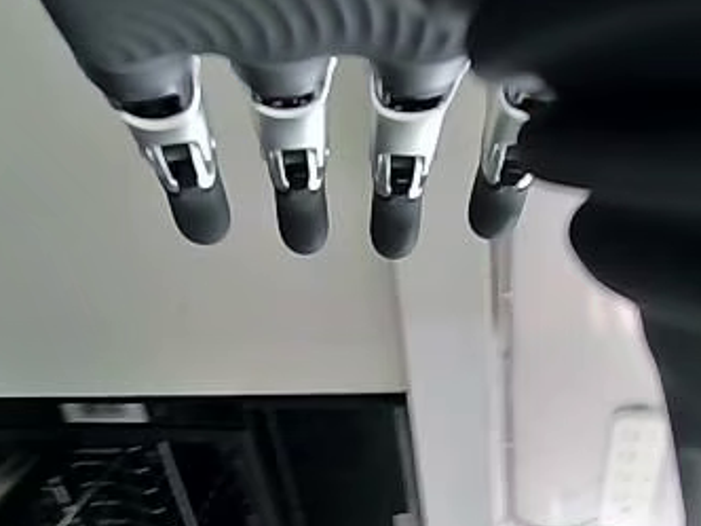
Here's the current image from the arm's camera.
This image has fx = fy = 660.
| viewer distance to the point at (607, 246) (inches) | 2.6 |
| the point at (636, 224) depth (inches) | 2.5 |
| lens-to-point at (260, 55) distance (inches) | 3.2 |
